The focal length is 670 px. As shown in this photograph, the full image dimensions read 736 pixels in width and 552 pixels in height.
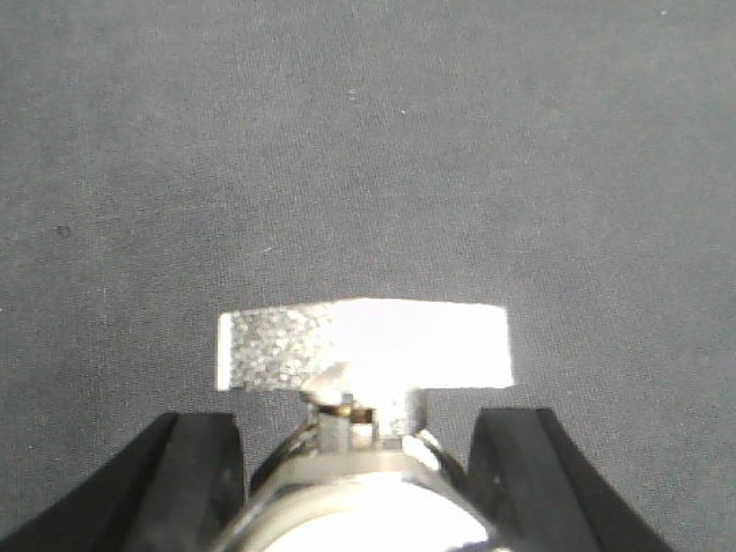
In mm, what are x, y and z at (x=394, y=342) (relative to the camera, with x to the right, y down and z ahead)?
(4, 10, 97)

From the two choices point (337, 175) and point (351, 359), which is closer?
point (351, 359)

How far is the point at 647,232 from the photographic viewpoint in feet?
1.45

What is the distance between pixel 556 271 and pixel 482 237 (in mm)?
51

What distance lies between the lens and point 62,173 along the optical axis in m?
0.44

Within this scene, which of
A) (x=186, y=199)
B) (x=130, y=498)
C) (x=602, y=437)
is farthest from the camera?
(x=186, y=199)

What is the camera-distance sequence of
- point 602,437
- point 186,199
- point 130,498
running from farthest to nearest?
point 186,199
point 602,437
point 130,498

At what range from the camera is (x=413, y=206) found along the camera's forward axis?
0.44m

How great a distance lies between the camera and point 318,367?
96 millimetres

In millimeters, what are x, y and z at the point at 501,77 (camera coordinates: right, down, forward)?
(94, -140, 473)

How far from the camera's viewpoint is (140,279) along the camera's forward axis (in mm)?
417

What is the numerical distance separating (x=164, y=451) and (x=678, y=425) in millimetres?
381

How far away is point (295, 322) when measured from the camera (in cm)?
9.7

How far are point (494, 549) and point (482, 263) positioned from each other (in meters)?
0.36

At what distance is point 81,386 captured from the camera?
396mm

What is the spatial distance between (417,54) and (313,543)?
0.44 m

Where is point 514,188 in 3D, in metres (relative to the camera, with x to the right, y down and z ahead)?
(0.098, -0.058, 0.447)

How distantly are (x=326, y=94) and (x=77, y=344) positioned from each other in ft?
0.76

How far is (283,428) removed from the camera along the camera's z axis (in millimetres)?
376

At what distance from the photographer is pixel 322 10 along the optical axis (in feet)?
1.59

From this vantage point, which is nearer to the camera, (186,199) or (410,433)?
(410,433)

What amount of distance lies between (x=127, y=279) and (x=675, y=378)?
0.34 meters

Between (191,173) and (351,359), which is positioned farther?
(191,173)
